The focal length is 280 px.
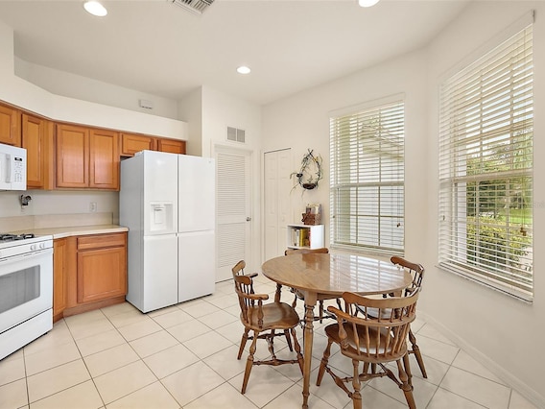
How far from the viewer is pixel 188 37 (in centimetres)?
279

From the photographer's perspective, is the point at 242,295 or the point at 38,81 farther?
the point at 38,81

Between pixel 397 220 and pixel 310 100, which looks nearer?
pixel 397 220

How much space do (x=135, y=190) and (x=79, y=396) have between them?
6.69 feet

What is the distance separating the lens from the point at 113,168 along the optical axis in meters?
3.55

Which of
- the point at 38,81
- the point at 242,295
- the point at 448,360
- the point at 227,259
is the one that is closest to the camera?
the point at 242,295

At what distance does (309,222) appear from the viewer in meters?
3.94

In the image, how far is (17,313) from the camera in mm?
2299

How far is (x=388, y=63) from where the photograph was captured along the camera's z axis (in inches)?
132

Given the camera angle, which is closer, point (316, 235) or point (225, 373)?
point (225, 373)

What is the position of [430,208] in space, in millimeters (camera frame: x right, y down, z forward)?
(1629, 44, 3009)

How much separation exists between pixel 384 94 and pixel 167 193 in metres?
2.80

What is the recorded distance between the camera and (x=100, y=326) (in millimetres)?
2814

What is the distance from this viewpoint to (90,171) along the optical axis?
3359 mm

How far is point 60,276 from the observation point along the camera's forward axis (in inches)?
112

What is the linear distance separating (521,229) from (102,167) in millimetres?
4150

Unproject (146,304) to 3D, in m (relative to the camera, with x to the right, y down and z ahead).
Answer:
(-1.43, 1.13, 3.12)

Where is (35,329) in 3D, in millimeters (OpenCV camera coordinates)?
(-2155, 1140, 2470)

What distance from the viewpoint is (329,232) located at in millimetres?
3936

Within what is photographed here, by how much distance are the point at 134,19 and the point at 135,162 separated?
144 centimetres

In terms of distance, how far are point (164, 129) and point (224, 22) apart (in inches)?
73.5

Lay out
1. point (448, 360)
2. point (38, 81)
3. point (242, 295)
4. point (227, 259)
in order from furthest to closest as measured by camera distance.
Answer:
point (227, 259), point (38, 81), point (448, 360), point (242, 295)

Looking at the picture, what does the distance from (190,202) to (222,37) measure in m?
1.85
